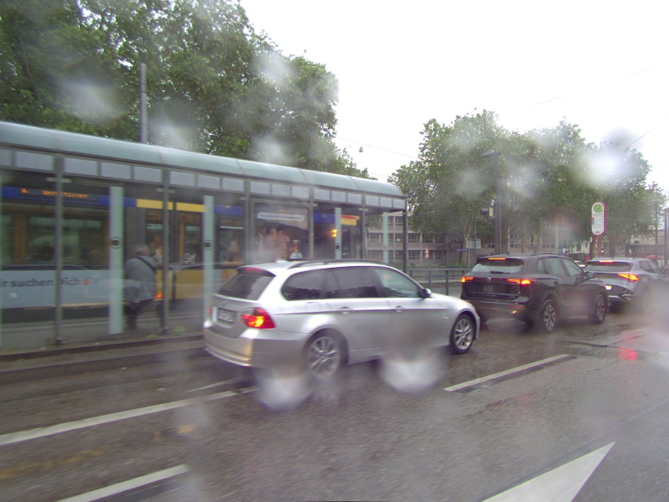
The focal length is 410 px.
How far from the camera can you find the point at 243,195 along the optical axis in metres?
7.41

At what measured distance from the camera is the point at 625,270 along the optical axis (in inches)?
469

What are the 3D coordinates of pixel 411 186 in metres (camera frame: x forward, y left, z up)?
(51.91, -9.74, 7.86)

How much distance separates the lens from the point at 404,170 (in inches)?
2111

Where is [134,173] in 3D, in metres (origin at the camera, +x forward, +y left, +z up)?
(6.27, 3.01, 1.12)

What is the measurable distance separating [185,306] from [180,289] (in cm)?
40

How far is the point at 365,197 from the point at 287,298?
4901mm

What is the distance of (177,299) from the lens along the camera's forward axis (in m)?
9.38

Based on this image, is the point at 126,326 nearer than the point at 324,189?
Yes

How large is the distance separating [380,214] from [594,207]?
12829 mm

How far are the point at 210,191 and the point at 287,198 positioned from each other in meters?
1.86

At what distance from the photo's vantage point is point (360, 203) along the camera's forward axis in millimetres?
8981

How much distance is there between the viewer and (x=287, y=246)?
25.9 ft

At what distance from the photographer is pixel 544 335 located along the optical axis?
25.7 feet

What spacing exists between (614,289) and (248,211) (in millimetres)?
10984

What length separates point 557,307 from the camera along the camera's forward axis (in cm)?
860

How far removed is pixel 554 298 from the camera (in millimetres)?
8691

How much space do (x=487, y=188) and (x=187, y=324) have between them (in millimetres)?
48363

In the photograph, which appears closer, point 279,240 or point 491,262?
point 279,240

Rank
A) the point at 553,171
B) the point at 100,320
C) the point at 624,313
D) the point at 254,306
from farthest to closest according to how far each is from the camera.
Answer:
the point at 553,171 → the point at 624,313 → the point at 100,320 → the point at 254,306

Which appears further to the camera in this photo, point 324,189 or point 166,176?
point 324,189

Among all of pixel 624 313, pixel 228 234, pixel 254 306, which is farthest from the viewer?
pixel 624 313

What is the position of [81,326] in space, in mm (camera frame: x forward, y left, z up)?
(6934, 4188, -1206)
